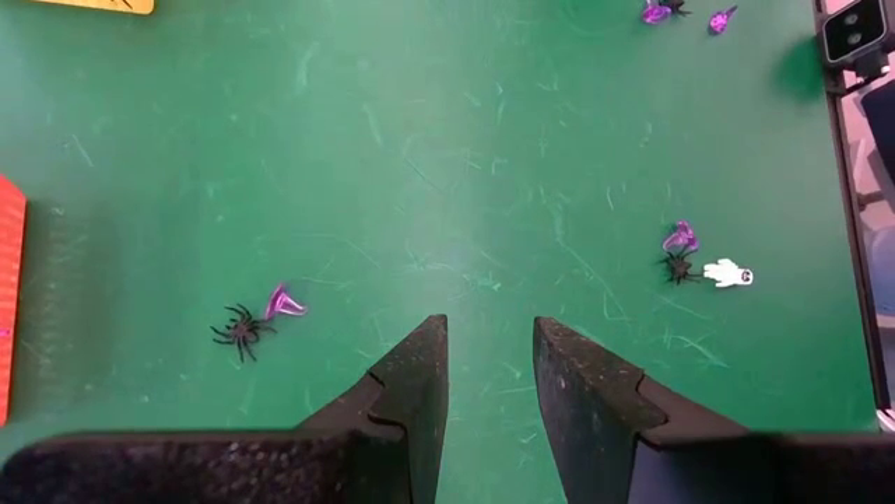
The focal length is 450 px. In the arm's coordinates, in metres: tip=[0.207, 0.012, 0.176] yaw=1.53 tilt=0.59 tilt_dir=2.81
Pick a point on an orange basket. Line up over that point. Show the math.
Orange basket: at (10, 195)
Going straight down, the gripper lands at: (414, 346)
Gap right in the picture ≈ -0.219 m
Gap up in the picture ≈ 0.077 m
Picture right, in the arm's axes = (cos(yaw), sin(yaw)) = (cos(1.53), sin(1.53)) = (0.041, 0.999)
Picture up, in the arm's axes = (-sin(yaw), cos(yaw)) = (-0.999, 0.041)
Move = gap right × picture right + gap up × picture up = -0.219 × (0.041, 0.999) + 0.077 × (-0.999, 0.041) = (-0.086, -0.216) m
New position = tip + move = (0.207, 0.012) + (-0.086, -0.216) = (0.121, -0.204) m
Length of the move = √((-0.086)² + (-0.216)²) = 0.232 m
Lined up already (within 0.02 m)? 0.232 ≥ 0.02, so no
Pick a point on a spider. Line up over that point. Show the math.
Spider: at (244, 328)
Going straight down, the gripper lands at: (414, 346)
Gap right in the picture ≈ -0.101 m
Gap up in the picture ≈ 0.010 m
Picture right, in the arm's axes = (cos(yaw), sin(yaw)) = (cos(1.53), sin(1.53)) = (0.041, 0.999)
Picture up, in the arm's axes = (-sin(yaw), cos(yaw)) = (-0.999, 0.041)
Move = gap right × picture right + gap up × picture up = -0.101 × (0.041, 0.999) + 0.010 × (-0.999, 0.041) = (-0.014, -0.100) m
New position = tip + move = (0.207, 0.012) + (-0.014, -0.100) = (0.193, -0.088) m
Length of the move = √((-0.014)² + (-0.100)²) = 0.101 m
Lined up already (within 0.02 m)? 0.101 ≥ 0.02, so no
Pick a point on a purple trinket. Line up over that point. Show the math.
Purple trinket: at (719, 20)
Going straight down, the gripper lands at: (414, 346)
Gap right in the picture ≈ 0.253 m
Gap up in the picture ≈ 0.272 m
Picture right, in the arm's axes = (cos(yaw), sin(yaw)) = (cos(1.53), sin(1.53)) = (0.041, 0.999)
Picture up, in the arm's axes = (-sin(yaw), cos(yaw)) = (-0.999, 0.041)
Move = gap right × picture right + gap up × picture up = 0.253 × (0.041, 0.999) + 0.272 × (-0.999, 0.041) = (-0.261, 0.264) m
New position = tip + move = (0.207, 0.012) + (-0.261, 0.264) = (-0.054, 0.276) m
Length of the move = √((-0.261)² + 0.264²) = 0.371 m
Lined up already (within 0.02 m)? 0.371 ≥ 0.02, so no
